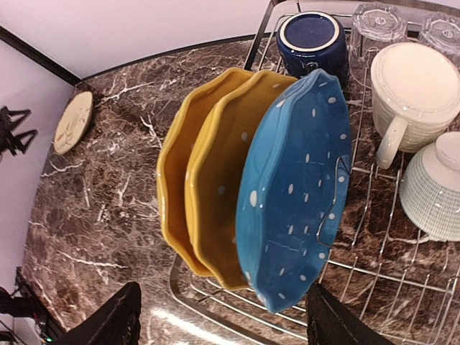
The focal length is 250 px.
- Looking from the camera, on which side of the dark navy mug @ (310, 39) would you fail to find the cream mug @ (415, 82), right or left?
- Left
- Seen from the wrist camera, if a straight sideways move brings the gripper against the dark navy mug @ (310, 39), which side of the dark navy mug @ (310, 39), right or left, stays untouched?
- Right
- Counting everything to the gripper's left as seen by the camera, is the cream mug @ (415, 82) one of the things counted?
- No
